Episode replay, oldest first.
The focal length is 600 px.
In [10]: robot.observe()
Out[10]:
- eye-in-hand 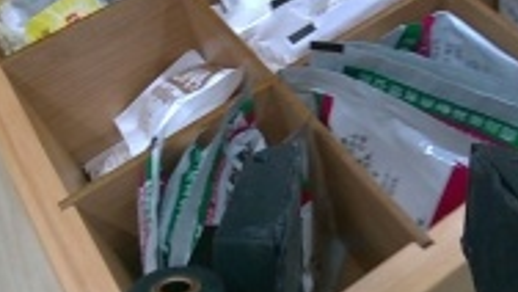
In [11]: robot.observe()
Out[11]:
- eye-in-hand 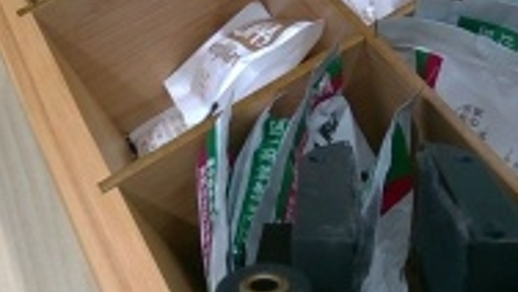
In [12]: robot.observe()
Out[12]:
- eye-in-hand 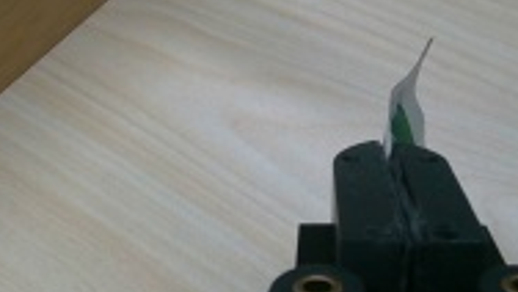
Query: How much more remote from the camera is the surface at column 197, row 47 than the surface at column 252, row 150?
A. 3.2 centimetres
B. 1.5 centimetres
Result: A
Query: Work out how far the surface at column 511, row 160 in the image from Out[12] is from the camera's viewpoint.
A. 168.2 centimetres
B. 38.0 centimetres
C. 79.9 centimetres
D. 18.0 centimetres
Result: D
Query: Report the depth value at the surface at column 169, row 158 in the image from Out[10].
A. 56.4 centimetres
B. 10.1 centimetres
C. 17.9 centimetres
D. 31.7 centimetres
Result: C
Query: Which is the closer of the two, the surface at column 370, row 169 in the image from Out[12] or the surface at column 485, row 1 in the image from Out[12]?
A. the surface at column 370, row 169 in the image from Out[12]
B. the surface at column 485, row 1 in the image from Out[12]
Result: A
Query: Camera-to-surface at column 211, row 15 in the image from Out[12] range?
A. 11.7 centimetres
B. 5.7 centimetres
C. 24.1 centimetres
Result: C
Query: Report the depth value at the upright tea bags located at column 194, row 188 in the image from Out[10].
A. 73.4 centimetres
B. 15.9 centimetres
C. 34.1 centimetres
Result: B
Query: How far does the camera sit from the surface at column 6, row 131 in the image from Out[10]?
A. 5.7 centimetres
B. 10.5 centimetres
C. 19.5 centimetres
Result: C
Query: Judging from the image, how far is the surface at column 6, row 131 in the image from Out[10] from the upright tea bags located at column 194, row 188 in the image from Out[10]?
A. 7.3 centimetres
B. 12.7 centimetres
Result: A
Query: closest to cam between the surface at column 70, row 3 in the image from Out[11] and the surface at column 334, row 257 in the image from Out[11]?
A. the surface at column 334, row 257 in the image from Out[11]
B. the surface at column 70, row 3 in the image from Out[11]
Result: A
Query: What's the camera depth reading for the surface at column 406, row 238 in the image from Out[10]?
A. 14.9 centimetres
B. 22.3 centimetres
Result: A
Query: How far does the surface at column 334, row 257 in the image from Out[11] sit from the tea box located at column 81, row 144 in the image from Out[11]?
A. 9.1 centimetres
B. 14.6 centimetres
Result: A
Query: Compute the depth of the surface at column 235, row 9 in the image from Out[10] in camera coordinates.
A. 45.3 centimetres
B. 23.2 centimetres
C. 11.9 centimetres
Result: B
